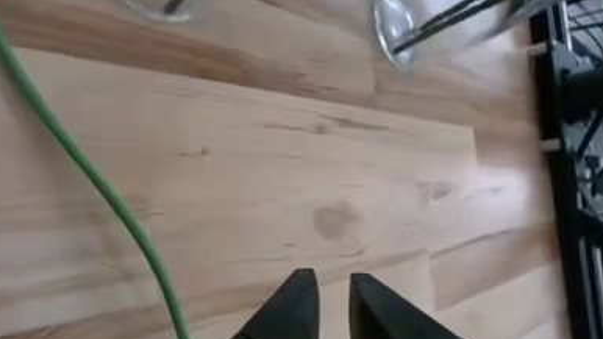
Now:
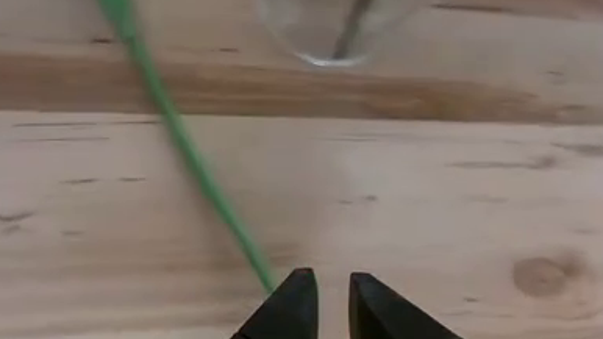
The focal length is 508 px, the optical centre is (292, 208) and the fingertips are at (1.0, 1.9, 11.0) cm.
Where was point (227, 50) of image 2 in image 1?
out of view
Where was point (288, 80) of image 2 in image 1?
[117, 28]
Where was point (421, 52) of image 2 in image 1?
[224, 25]
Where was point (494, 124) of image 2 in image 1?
[283, 94]
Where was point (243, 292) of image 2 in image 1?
[96, 251]
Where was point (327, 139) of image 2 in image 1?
[162, 92]
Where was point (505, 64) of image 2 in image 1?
[282, 47]
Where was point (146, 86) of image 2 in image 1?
out of view
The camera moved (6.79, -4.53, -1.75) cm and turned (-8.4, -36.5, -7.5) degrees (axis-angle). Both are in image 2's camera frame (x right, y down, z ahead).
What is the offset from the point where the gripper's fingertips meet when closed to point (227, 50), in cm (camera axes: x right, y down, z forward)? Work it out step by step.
Same point in image 1: out of view, so can't triangulate
Depth ≈ 18.5 cm
Right of the camera = (x − centre x) × depth / focal length = (227 − 292) × 18.5 / 508 = -2.4 cm
Down from the camera = (y − centre y) × depth / focal length = (50 − 208) × 18.5 / 508 = -5.8 cm
Offset = (right, down, depth) − fingertips = (-2.4, -5.8, 18.5) − (1.0, 1.9, 11.0) = (-3.4, -7.7, 7.5) cm
Between the fingers? no
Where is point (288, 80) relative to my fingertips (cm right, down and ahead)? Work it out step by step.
Same point in image 1: (117, 28)
Lens distortion: small
Without the rotation = (117, 28) rotated by (8.4, 36.5, 7.5) degrees = (484, -65)
Parallax in x = 484 − 288 = 196 px
Pixels from centre = 484 − 292 = 192 px
Depth = (focal length × move right − pixels from centre × move ahead) / parallax = (508 × 6.79 − 192 × (-1.75)) / 196 = (3449.32 − (-336)) / 196 = 3785.32 / 196 = 19.3 cm
Right of the camera = (x − centre x) × depth / focal length = (288 − 292) × 19.3 / 508 = -0.2 cm
Down from the camera = (y − centre y) × depth / focal length = (80 − 208) × 19.3 / 508 = -4.9 cm
Offset = (right, down, depth) − fingertips = (-0.2, -4.9, 19.3) − (1.0, 1.9, 11.0) = (-1.2, -6.8, 8.3) cm
Between the fingers? no
